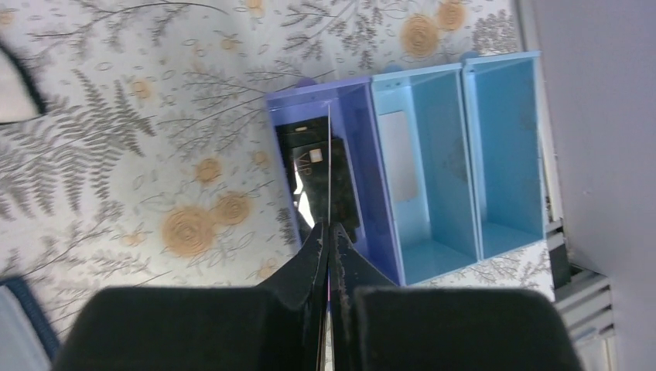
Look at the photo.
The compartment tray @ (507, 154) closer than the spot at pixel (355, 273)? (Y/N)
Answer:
N
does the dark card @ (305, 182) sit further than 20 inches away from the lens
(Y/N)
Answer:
N
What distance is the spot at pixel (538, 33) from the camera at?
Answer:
About 37.5 centimetres from the camera.
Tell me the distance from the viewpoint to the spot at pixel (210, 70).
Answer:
27.6 centimetres, roughly.
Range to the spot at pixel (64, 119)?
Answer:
Roughly 25.2 centimetres from the viewpoint.
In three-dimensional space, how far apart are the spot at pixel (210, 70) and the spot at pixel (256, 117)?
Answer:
I'd say 5.2 centimetres.
